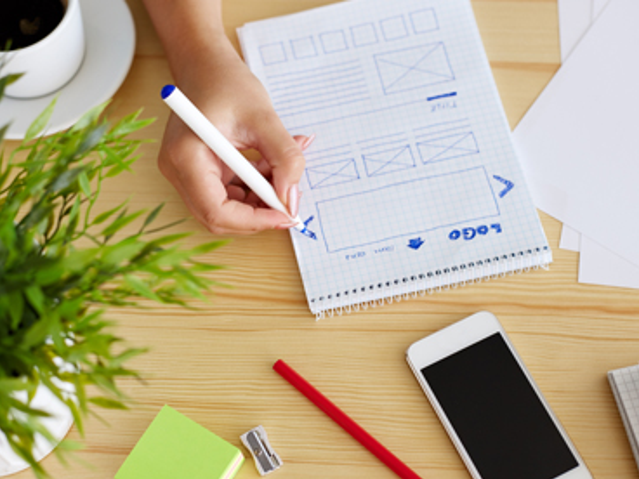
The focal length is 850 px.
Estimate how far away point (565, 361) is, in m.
0.519
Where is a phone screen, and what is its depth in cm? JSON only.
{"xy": [499, 419], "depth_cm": 49.9}
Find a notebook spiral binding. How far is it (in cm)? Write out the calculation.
Pixel: (433, 282)
Opposite edges: (315, 313), (551, 254)
Size in the image = sqrt((551 - 315)^2 + (313 - 254)^2) = 243 px
Actual size ≈ 15.2 cm
Depth = focal length * actual size / size in the image = 850 * 15.2 / 243 = 53.2 cm
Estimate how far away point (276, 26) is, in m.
0.598
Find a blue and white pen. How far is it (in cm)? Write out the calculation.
Pixel: (226, 151)
Opposite edges: (164, 87), (313, 238)
Size in the image = sqrt((313 - 164)^2 + (238 - 87)^2) = 212 px
Actual size ≈ 12.5 cm
Depth = focal length * actual size / size in the image = 850 * 12.5 / 212 = 50.1 cm
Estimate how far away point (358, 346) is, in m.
0.527
